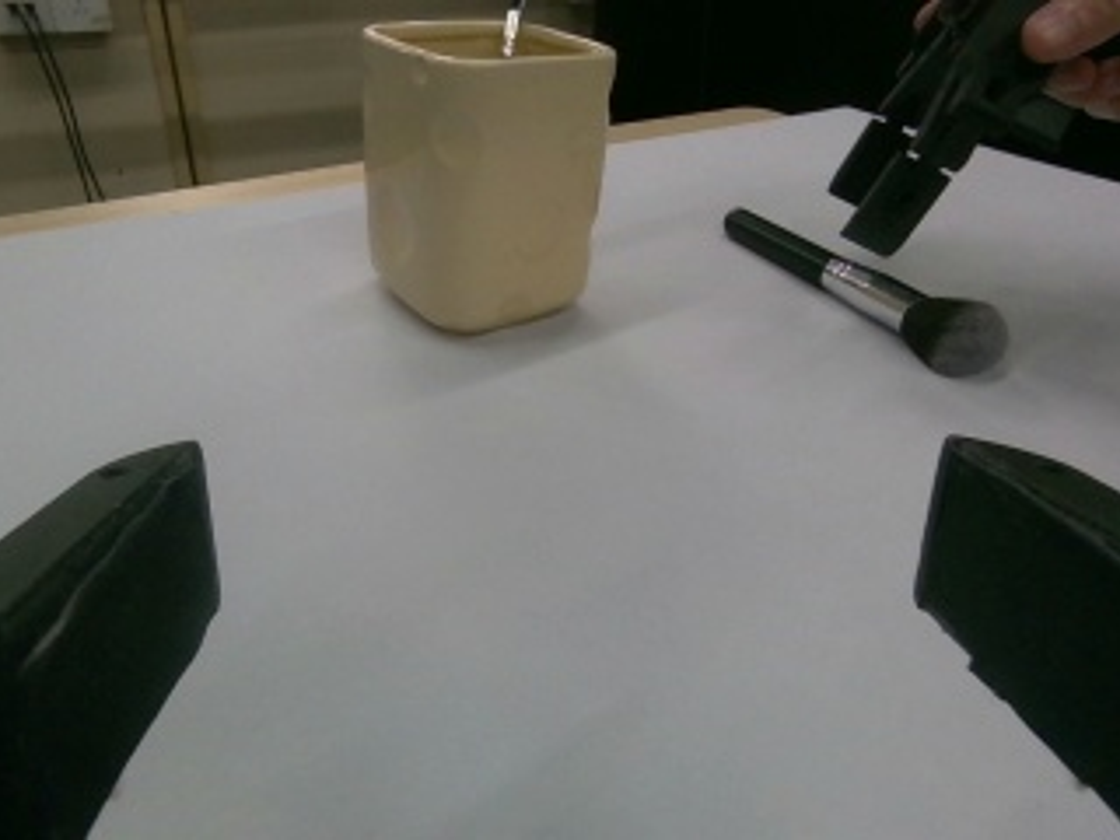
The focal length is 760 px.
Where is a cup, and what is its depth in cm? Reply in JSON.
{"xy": [491, 166], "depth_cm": 27.6}
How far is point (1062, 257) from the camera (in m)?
0.429
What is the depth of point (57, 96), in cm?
123.7
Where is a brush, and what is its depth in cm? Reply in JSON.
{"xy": [869, 288], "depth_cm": 34.8}
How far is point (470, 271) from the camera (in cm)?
29.9
